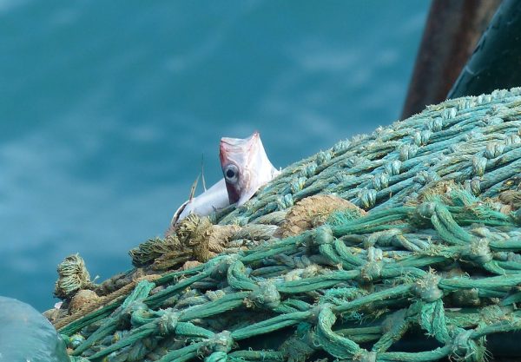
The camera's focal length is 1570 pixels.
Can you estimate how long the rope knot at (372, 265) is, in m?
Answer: approximately 0.03 m
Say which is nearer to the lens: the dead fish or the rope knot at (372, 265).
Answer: the rope knot
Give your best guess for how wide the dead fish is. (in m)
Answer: approximately 0.07 m
